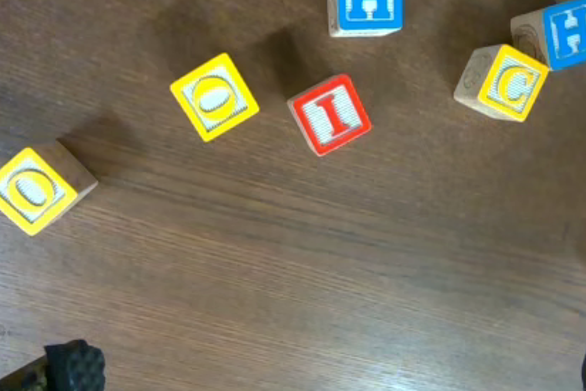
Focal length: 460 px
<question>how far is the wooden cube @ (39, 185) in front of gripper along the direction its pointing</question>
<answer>About 4.7 inches</answer>
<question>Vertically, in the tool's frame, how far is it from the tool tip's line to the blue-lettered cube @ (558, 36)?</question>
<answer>Up 1.8 inches</answer>
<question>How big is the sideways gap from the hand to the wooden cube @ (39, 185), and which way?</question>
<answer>Left 5.1 inches</answer>
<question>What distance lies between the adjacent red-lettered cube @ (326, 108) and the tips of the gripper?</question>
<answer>About 5.8 inches</answer>
